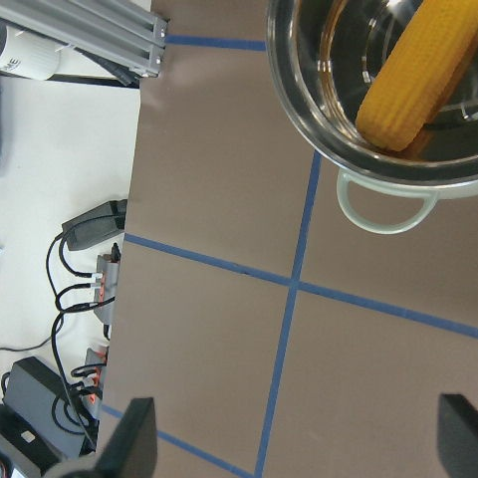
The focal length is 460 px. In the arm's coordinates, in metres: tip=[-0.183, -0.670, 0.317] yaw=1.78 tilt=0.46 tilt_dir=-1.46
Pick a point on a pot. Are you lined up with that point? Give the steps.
Pot: pixel (469, 161)
Where the gripper would land: (415, 280)
Gap right in the image ~ 0.050 m
Gap up in the image ~ 0.099 m
Image right, in the arm's axes = (cos(yaw), sin(yaw)) = (cos(1.78), sin(1.78)) = (-0.208, 0.978)
Image up, in the arm's axes = (-sin(yaw), cos(yaw)) = (-0.978, -0.208)
Move = gap right * image right + gap up * image up = 0.050 * (-0.208, 0.978) + 0.099 * (-0.978, -0.208) = (-0.107, 0.028) m
New position = tip + move = (-0.183, -0.670) + (-0.107, 0.028) = (-0.290, -0.642) m
Distance to move = sqrt((-0.107)**2 + 0.028**2) = 0.111 m
Lined up (within 0.02 m)? 0.111 >= 0.02, so no
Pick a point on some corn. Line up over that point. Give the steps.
Corn: pixel (423, 70)
Where the gripper would land: (415, 280)
Gap right in the image ~ 0.016 m
Gap up in the image ~ 0.173 m
Image right, in the arm's axes = (cos(yaw), sin(yaw)) = (cos(1.78), sin(1.78)) = (-0.208, 0.978)
Image up, in the arm's axes = (-sin(yaw), cos(yaw)) = (-0.978, -0.208)
Move = gap right * image right + gap up * image up = 0.016 * (-0.208, 0.978) + 0.173 * (-0.978, -0.208) = (-0.173, -0.020) m
New position = tip + move = (-0.183, -0.670) + (-0.173, -0.020) = (-0.356, -0.690) m
Distance to move = sqrt((-0.173)**2 + (-0.020)**2) = 0.174 m
Lined up before the move (within 0.02 m)? 0.174 >= 0.02, so no
